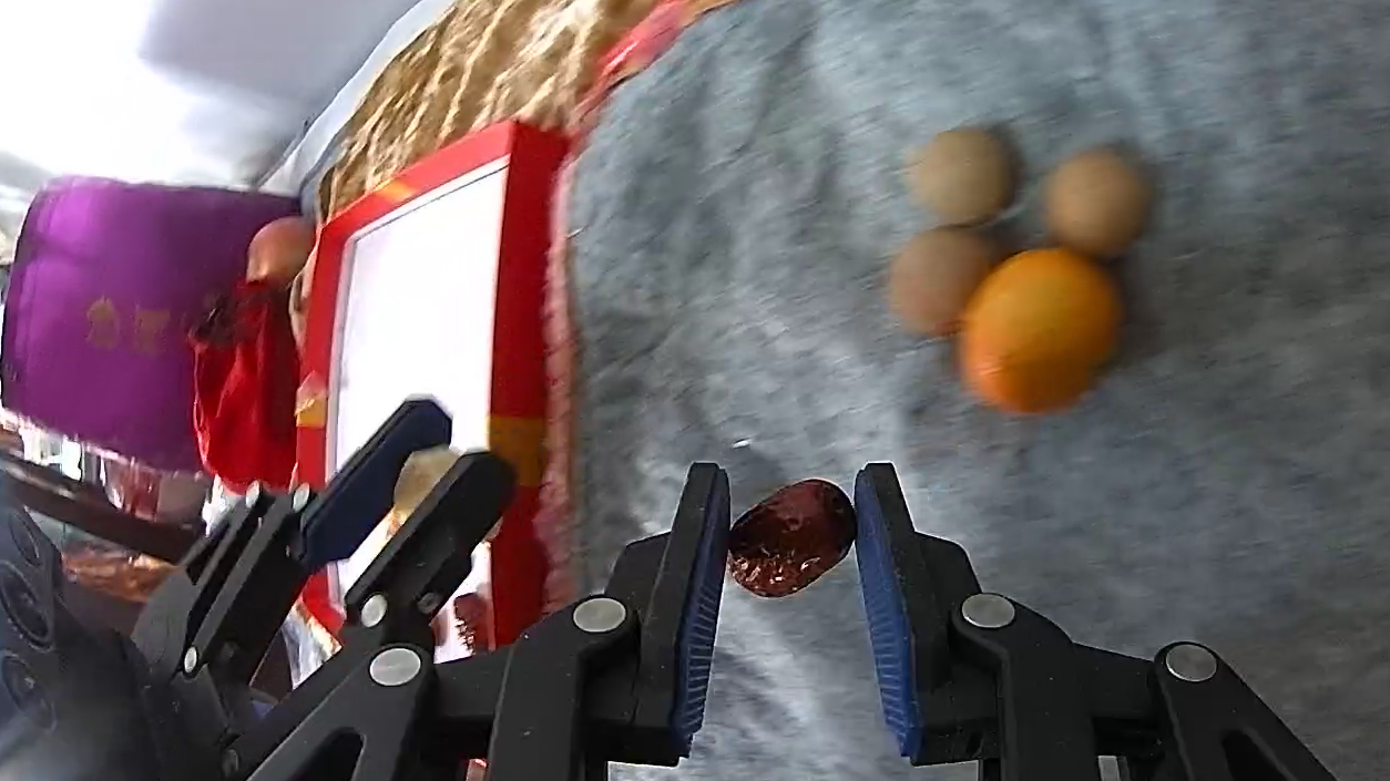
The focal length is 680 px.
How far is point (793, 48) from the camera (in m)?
0.18
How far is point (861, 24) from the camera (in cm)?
16.7
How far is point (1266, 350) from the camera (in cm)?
11.0
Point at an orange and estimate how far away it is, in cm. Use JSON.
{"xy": [1042, 324], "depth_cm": 12.1}
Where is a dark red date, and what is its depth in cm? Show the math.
Position in the image: (796, 534)
Edges: (762, 500), (820, 577)
Span in the image = sqrt((820 - 762)**2 + (577 - 500)**2) = 96 px
Actual span ~ 1.8 cm
Depth = focal length * actual span / span in the image = 680 * 1.8 / 96 = 12.8 cm
